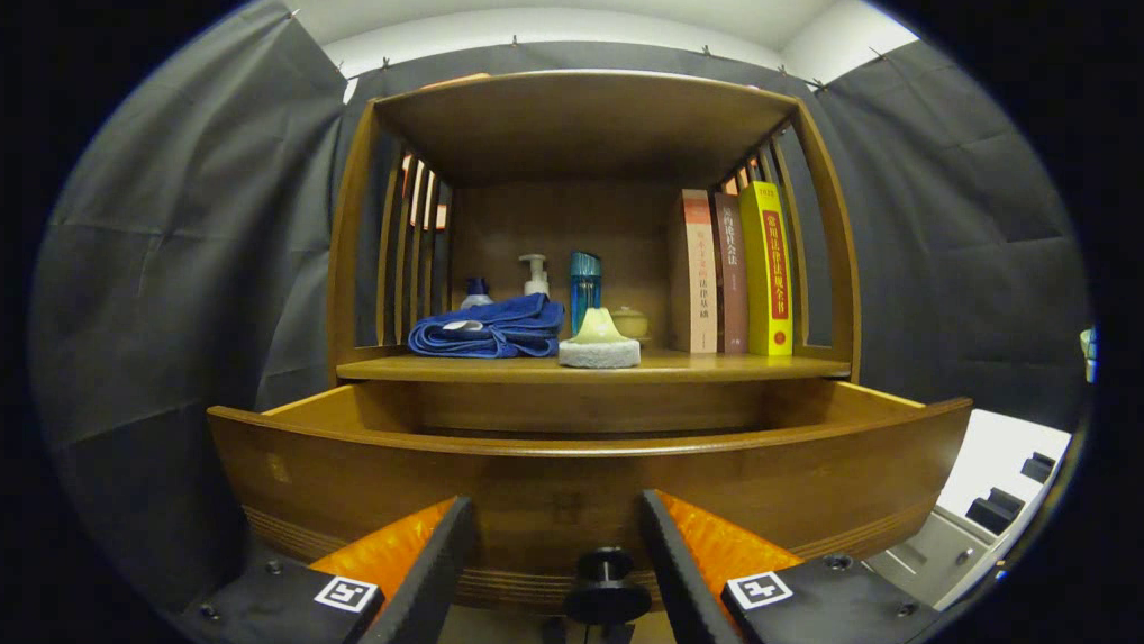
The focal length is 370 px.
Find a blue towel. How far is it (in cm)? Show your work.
Pixel: (521, 320)
Endpoints: (412, 329), (559, 324)
Size in the image = √((559 - 412)² + (329 - 324)²) = 147 px
Physical size ≈ 19.0 cm
Depth = focal length × physical size / size in the image = 370 × 19.0 / 147 = 47.8 cm
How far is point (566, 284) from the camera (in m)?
0.691
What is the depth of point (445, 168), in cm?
58.7
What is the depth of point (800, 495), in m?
0.153
